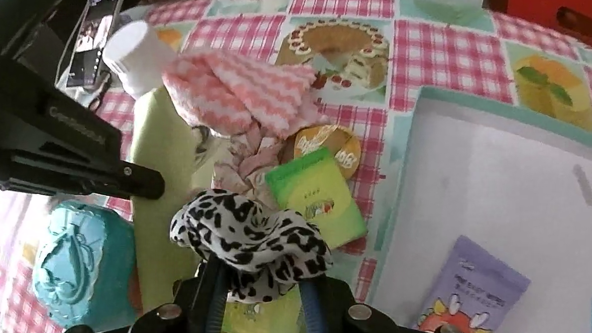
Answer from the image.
From the camera's view, which side of the small purple packet seen at <473, 293> faces away from the blue pack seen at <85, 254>, left or right, so a sideways reach there won't hit the blue pack?
1) left
2) right
Answer: 2)
If a tool must reach the small purple packet seen at <473, 293> from the side facing the blue pack, is that left or right, from the camera's view?
1) left
2) right
Answer: 1)
